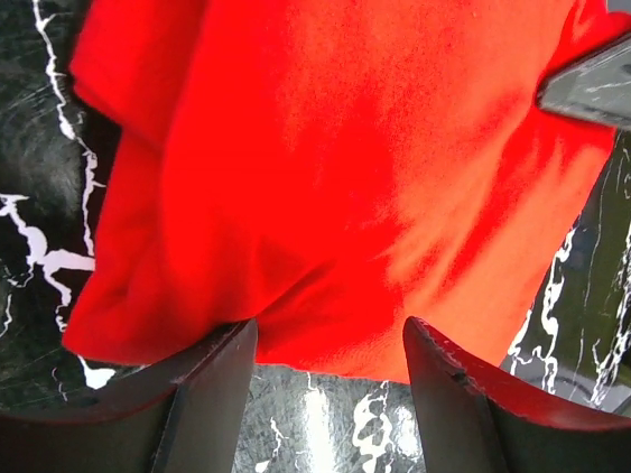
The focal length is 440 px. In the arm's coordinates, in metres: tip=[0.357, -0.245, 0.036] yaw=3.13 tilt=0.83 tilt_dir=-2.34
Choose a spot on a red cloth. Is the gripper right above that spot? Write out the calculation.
Red cloth: at (339, 168)
Going straight down, the gripper lands at: (318, 325)
Gap right in the picture ≈ 0.004 m
Gap up in the picture ≈ 0.054 m
Picture right, in the arm's axes = (cos(yaw), sin(yaw)) = (cos(3.13), sin(3.13)) = (-1.000, 0.012)
Picture up, in the arm's axes = (-sin(yaw), cos(yaw)) = (-0.012, -1.000)
Move = gap right · picture right + gap up · picture up = 0.004 · (-1.000, 0.012) + 0.054 · (-0.012, -1.000) = (-0.005, -0.054) m
New position = tip + move = (0.357, -0.245) + (-0.005, -0.054) = (0.352, -0.299) m
Length of the move = √((-0.005)² + (-0.054)²) = 0.054 m
Lined up (within 0.02 m)? 0.054 ≥ 0.02, so no
